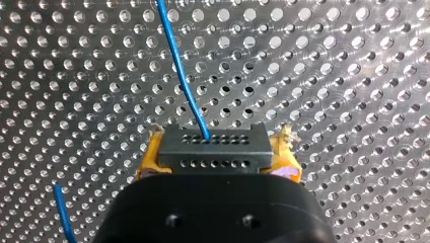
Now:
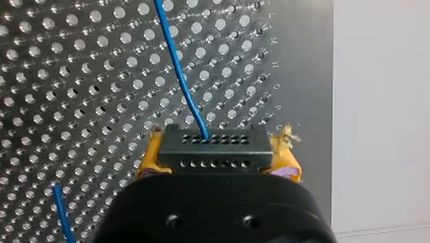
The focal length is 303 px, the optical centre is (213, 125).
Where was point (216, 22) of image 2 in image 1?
out of view
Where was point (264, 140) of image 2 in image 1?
on the gripper
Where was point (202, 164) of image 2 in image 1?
moved
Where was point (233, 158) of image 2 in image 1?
moved
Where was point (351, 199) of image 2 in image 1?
out of view
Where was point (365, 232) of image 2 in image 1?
out of view
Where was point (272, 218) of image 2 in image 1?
on the gripper
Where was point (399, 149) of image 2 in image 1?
out of view
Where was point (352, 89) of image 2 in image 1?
out of view
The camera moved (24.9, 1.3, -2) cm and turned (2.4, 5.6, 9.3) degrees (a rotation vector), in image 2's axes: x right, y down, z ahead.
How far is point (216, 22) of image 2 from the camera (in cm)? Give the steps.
In image 1: out of view, so can't triangulate
Estimated depth: about 25.1 cm
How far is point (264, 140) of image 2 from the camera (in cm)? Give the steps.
In image 1: it moves with the camera, so can't triangulate
Estimated depth: about 12.3 cm
